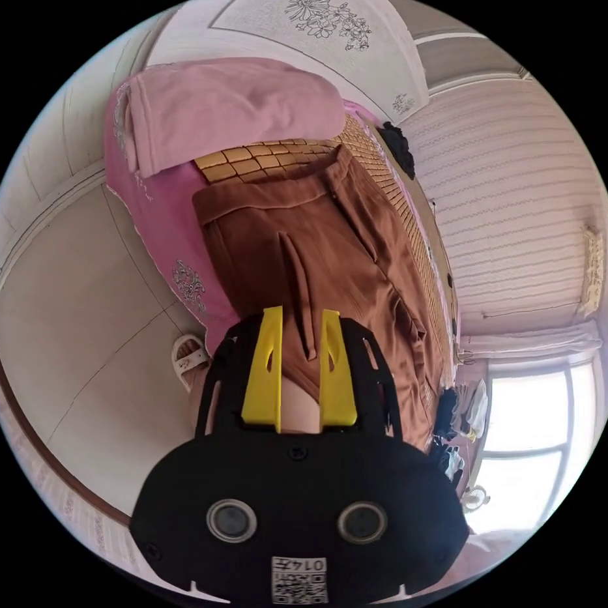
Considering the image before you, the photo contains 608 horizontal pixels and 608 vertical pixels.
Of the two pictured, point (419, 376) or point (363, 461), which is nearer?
point (363, 461)

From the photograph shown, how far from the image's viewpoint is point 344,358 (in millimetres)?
85

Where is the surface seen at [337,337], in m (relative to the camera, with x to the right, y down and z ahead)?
(0.018, 0.018, 0.096)

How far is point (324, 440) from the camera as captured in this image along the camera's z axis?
0.155ft

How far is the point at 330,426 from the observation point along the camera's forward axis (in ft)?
0.195

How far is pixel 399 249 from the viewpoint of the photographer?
43.2 centimetres

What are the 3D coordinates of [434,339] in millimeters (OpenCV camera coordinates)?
(617, 165, 725)

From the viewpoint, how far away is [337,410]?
0.063 m

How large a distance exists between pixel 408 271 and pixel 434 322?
482 mm

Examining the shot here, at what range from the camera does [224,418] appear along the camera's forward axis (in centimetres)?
5.8

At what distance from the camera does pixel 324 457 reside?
43 millimetres

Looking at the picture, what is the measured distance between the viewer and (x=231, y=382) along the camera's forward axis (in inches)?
2.81

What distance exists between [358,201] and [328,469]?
0.390 m

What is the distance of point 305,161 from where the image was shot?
29.4 centimetres

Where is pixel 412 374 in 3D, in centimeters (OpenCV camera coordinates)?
(29.5, 18.9, 42.4)

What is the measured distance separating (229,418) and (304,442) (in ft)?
0.100

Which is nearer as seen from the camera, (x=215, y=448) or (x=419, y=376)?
(x=215, y=448)

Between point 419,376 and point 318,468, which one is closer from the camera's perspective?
point 318,468

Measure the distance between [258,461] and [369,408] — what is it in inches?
1.79

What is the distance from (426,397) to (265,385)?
80.8 centimetres

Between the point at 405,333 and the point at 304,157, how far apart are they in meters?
0.447
